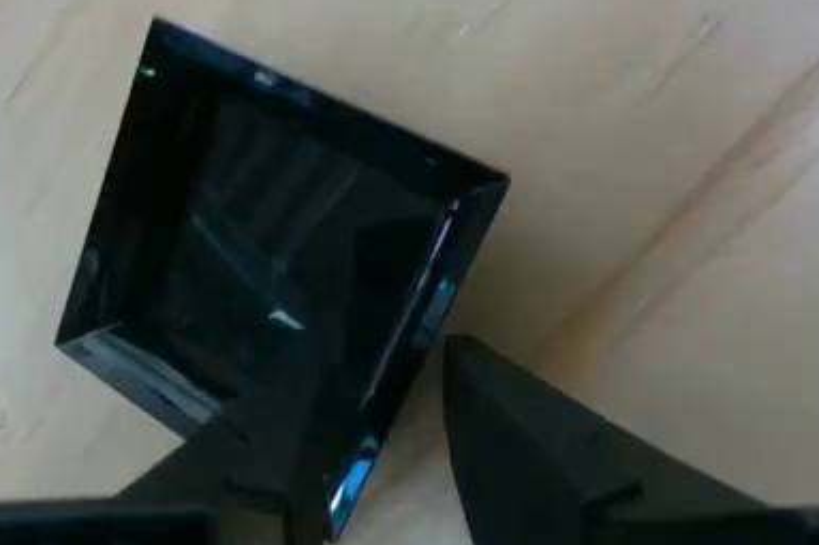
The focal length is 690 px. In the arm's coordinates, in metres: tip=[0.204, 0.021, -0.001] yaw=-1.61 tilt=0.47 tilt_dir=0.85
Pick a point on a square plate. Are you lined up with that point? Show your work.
Square plate: pixel (276, 347)
Spot straight below the gripper: (392, 361)
Offset right in the image ≈ -0.018 m
Offset up in the image ≈ 0.001 m
Image right, in the arm's axes = (cos(yaw), sin(yaw)) = (cos(-1.61), sin(-1.61)) = (-0.039, -0.999)
Image up, in the arm's axes = (-sin(yaw), cos(yaw)) = (0.999, -0.039)
Move = offset right × image right + offset up × image up = -0.018 × (-0.039, -0.999) + 0.001 × (0.999, -0.039) = (0.002, 0.018) m
Goal = tip + move = (0.204, 0.021) + (0.002, 0.018) = (0.206, 0.039) m
Length of the move = √(0.002² + 0.018²) = 0.018 m
Lined up (within 0.02 m)? 0.018 < 0.02, so yes
